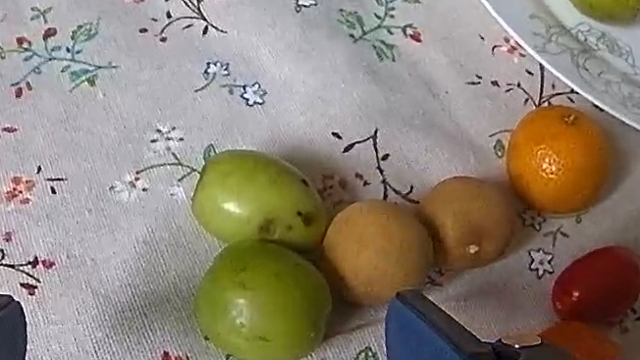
Prompt: What's the straight distance from the green fruit at [260, 303] over to the orange at [560, 153]?
1. 6.2 cm 2. 10.2 cm 3. 16.8 cm 4. 27.4 cm
Response: 2

Prompt: the green fruit at [260, 303], width
1. 10.3 cm 2. 5.7 cm 3. 3.2 cm 4. 18.6 cm
Response: 3

Prompt: Could you estimate how far the orange at [560, 153] is from the camera?
1. 9.0 cm 2. 13.3 cm 3. 19.8 cm 4. 29.3 cm
Response: 3

